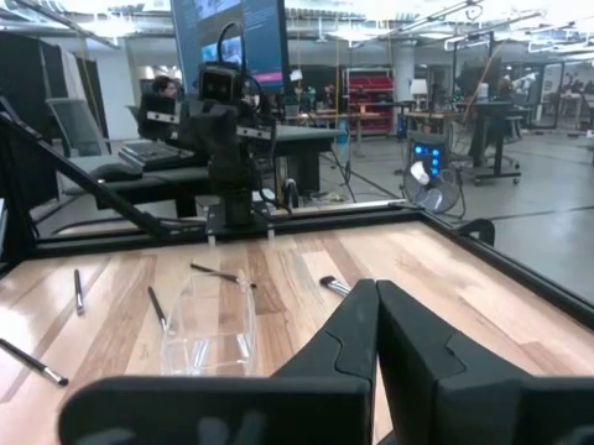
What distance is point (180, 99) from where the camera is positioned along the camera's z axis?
55.7 centimetres

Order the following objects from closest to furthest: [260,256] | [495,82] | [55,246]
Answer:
[260,256]
[55,246]
[495,82]

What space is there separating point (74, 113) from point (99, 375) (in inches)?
138.01

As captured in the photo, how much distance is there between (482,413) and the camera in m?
0.043

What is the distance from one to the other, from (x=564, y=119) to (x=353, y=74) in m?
2.689

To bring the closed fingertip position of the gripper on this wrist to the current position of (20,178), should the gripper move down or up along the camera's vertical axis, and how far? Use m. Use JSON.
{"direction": "up", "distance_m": 0.088}

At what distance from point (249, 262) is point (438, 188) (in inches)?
122.07

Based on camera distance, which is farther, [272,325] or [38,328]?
[38,328]

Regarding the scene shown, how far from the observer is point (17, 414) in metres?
0.353

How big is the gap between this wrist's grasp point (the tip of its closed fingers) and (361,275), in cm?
47.1

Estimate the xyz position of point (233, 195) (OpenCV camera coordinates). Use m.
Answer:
(-0.111, -0.047, 0.728)

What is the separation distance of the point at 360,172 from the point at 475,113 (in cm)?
158.6

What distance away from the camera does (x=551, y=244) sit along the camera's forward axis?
2.811m

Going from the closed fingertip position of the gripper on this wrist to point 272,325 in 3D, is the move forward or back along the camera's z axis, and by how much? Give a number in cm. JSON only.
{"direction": "forward", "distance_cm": 34.9}

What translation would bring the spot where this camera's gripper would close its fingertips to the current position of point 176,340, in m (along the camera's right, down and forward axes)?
(-0.149, 0.107, 0.334)

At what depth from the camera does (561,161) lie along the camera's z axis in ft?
15.803

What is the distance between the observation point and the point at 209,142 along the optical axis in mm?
564

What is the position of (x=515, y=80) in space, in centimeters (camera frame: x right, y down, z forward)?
(260.2, -169.1, 453.8)

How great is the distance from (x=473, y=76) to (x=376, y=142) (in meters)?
1.339

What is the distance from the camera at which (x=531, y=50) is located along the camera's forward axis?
4.454 meters

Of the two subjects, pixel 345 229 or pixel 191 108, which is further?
pixel 345 229

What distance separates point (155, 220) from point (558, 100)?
17.239 ft

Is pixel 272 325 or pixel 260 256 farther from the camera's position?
pixel 260 256

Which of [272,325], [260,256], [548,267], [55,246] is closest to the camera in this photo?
[272,325]

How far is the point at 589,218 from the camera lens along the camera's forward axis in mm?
3261

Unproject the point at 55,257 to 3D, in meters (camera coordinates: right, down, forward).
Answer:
(-0.395, 0.058, 0.698)

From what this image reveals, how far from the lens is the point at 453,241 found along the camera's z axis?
66.9cm
